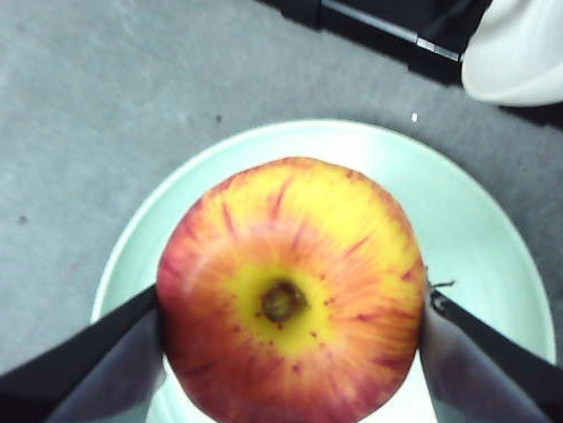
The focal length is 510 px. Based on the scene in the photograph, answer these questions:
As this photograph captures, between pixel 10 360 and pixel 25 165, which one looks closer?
pixel 10 360

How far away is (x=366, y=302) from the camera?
112mm

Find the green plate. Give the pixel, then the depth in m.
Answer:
(466, 223), 0.234 m

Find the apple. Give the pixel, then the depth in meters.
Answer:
(291, 308), 0.119 meters

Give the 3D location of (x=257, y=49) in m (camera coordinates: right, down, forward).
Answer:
(-0.014, -0.093, 0.289)

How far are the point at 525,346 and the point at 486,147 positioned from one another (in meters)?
0.098

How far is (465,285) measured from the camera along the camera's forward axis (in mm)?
235

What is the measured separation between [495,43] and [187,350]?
0.529ft

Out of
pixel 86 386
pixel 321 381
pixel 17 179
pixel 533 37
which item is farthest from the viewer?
pixel 17 179

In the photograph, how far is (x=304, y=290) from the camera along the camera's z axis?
0.380 ft

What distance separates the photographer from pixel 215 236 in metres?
0.116

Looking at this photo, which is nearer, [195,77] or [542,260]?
[542,260]

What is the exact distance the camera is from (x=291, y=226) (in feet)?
0.372

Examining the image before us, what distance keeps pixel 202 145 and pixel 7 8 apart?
165mm

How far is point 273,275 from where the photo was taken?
0.117m

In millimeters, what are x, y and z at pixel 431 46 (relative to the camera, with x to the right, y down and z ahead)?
(74, -81, 249)

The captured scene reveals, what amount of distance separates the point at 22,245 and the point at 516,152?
265mm

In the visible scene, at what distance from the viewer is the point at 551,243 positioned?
0.787 feet

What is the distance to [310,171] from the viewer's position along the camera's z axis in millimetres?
120
